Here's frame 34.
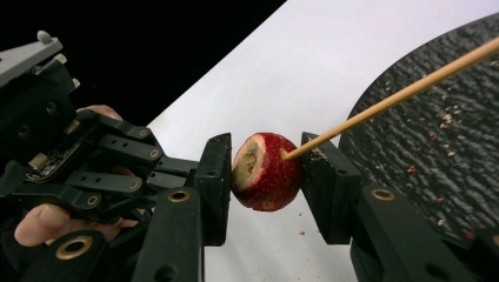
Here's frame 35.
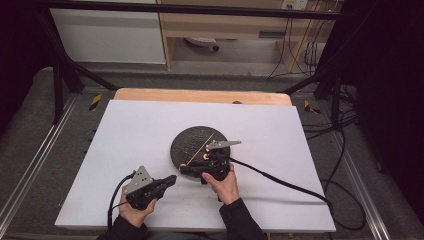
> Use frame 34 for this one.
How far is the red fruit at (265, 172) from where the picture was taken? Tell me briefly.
Estimated at 3.4 inches.
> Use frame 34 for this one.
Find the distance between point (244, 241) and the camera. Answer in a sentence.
I'd estimate 8.1 inches.
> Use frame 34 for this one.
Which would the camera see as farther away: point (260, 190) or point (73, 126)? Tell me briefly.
Probably point (73, 126).
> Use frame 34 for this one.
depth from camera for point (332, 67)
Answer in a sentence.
It's 10.8 inches away.
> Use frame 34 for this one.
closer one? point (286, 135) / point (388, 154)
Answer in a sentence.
It's point (388, 154).
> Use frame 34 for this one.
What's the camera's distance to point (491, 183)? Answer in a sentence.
Its depth is about 5.1 inches.
